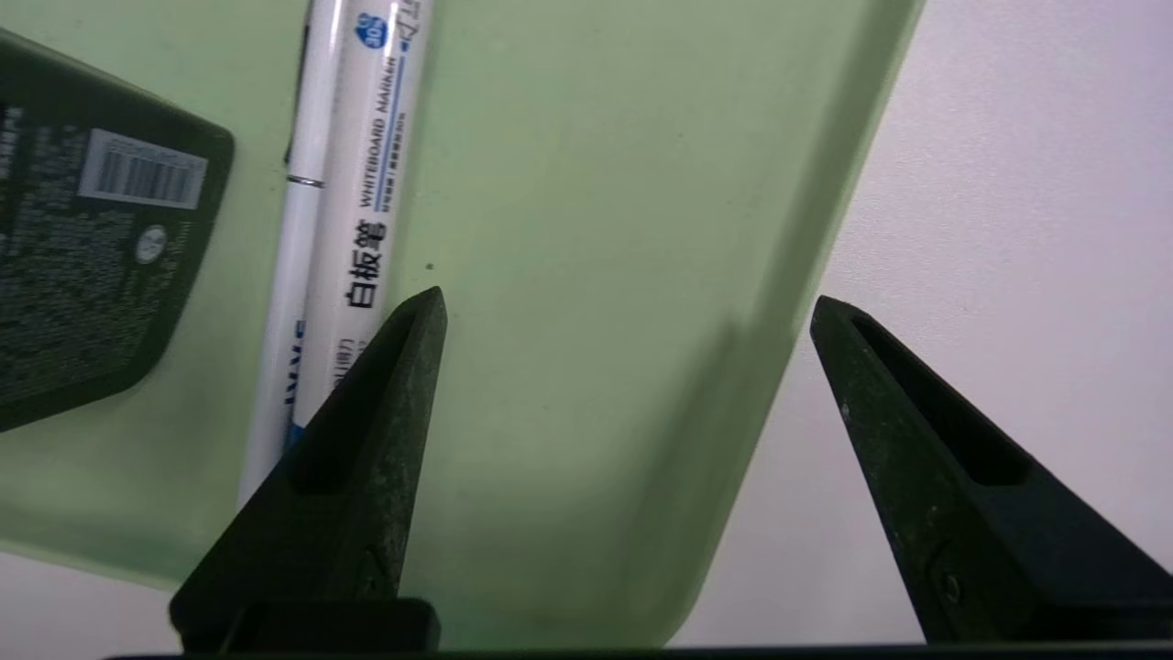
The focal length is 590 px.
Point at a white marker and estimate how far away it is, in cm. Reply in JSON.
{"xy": [367, 183], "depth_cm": 12.7}
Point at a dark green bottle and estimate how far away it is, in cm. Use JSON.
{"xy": [91, 238], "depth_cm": 9.7}
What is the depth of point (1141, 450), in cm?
16.2
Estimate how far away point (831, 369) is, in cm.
11.9
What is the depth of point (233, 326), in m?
0.137
